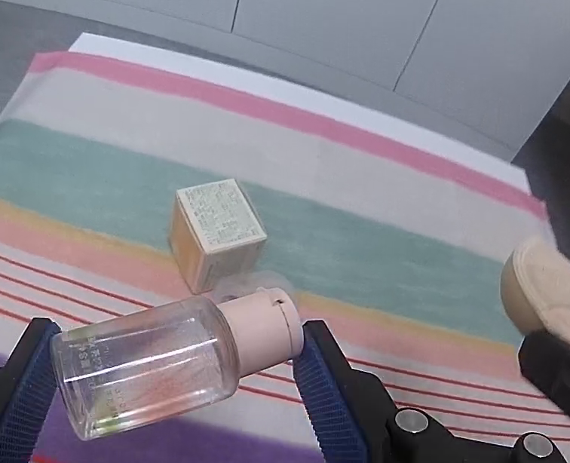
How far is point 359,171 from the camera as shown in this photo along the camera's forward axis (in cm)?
42.5

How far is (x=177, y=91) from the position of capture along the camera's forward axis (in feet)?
1.366

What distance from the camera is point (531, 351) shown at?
0.144m

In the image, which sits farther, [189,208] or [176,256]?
[176,256]

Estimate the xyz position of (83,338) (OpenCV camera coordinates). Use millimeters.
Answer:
(-47, 26, 100)

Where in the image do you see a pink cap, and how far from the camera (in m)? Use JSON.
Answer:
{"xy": [264, 331], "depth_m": 0.110}

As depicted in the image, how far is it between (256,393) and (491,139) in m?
1.233

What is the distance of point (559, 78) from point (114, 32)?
4.122ft

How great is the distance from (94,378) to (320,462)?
217mm

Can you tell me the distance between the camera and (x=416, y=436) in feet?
0.253

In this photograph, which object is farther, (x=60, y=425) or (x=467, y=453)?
(x=60, y=425)

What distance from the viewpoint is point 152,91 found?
40.7cm

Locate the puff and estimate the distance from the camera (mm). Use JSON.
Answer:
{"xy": [550, 290], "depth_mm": 151}

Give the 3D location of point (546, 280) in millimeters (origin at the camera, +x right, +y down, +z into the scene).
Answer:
(100, 19, 155)

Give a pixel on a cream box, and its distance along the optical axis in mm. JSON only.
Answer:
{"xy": [219, 226], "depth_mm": 279}

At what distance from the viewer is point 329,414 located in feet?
0.312

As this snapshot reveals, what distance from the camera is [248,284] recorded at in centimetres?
31.5

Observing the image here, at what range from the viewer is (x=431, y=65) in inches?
44.70

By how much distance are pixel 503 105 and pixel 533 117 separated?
10.5cm

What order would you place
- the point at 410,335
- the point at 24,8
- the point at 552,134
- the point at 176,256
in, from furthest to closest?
the point at 552,134
the point at 24,8
the point at 410,335
the point at 176,256

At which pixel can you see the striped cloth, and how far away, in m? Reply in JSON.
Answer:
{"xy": [102, 154], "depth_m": 0.347}
